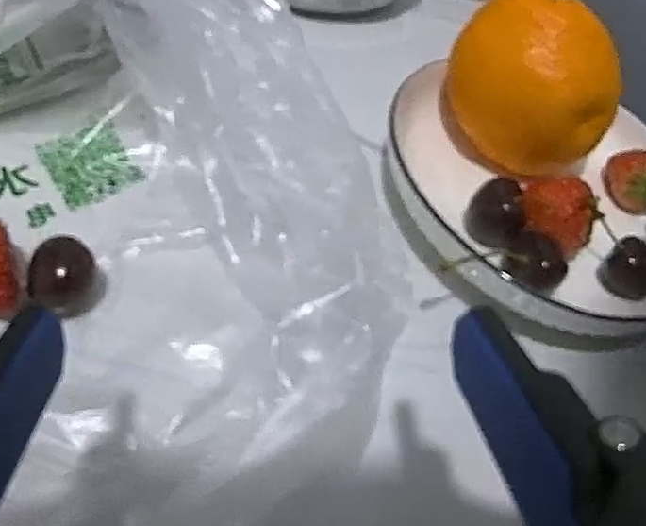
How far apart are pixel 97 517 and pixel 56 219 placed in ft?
0.423

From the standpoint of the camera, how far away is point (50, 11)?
0.642 feet

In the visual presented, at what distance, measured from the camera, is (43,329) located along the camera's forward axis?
0.340ft

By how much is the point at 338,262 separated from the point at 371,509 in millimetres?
83

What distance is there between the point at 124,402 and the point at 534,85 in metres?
0.210

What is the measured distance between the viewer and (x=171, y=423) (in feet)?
0.606

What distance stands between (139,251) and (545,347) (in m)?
0.175

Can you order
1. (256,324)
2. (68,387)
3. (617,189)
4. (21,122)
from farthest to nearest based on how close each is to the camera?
1. (617,189)
2. (21,122)
3. (256,324)
4. (68,387)

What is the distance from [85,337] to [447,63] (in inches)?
8.35

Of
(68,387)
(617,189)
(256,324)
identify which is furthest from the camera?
(617,189)

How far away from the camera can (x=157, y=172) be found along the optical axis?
0.252 metres

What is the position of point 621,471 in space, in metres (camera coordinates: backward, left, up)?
(-0.073, -0.044, -0.032)

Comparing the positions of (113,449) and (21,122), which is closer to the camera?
(113,449)

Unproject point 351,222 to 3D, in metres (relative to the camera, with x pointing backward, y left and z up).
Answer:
(-0.183, -0.009, 0.013)

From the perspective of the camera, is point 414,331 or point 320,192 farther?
point 414,331

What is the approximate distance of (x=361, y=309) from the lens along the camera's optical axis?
173mm

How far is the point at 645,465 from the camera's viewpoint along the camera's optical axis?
0.073m

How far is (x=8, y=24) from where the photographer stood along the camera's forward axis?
195mm

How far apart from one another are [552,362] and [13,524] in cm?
21.0

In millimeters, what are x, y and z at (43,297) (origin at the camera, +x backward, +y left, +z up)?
(-187, 97, -15)

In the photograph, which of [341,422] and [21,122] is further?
[21,122]

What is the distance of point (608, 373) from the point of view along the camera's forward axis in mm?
232

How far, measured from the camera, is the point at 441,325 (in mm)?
234
